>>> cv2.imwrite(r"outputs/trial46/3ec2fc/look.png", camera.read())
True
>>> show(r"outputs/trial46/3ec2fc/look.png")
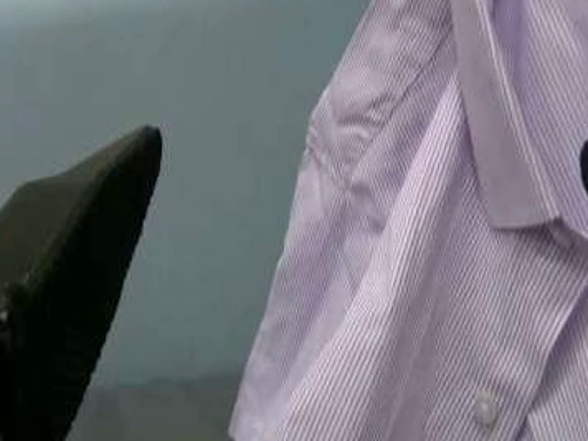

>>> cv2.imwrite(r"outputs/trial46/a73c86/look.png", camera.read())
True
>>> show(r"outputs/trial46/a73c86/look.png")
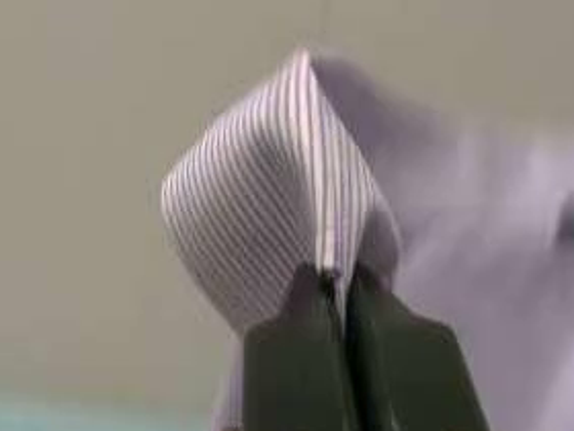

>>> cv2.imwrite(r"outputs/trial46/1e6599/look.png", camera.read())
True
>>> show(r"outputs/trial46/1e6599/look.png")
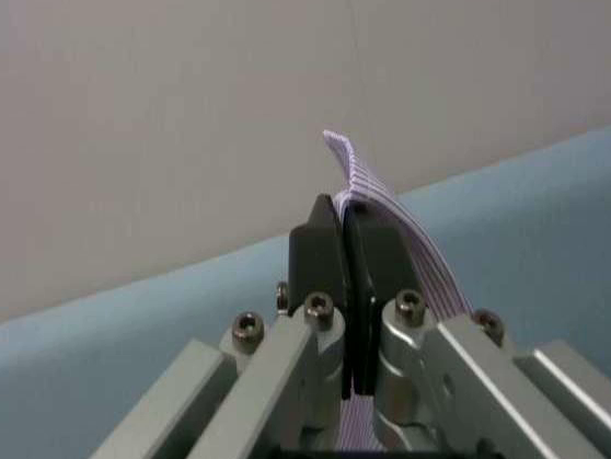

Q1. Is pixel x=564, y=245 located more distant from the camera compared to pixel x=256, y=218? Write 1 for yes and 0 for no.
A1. 0

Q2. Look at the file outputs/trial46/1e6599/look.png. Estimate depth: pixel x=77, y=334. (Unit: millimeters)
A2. 622 mm

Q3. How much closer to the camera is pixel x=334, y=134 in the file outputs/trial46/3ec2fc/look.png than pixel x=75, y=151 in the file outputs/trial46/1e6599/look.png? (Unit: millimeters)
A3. 370 mm

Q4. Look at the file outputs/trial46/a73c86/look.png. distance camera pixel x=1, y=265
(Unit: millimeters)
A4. 663 mm

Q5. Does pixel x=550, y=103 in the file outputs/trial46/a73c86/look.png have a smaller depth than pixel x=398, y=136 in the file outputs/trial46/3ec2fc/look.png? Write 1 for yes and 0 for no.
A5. 0

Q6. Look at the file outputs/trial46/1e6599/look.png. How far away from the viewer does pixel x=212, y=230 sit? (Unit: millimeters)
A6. 705 mm

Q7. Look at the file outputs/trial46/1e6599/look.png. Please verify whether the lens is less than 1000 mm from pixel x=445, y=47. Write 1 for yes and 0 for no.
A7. 1

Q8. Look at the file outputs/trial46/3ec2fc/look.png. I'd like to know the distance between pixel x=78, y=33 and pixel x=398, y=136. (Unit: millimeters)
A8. 442 mm

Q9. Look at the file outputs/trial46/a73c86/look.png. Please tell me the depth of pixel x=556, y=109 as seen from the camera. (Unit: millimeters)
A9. 644 mm

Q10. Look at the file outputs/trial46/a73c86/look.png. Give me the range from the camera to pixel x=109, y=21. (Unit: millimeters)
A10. 667 mm

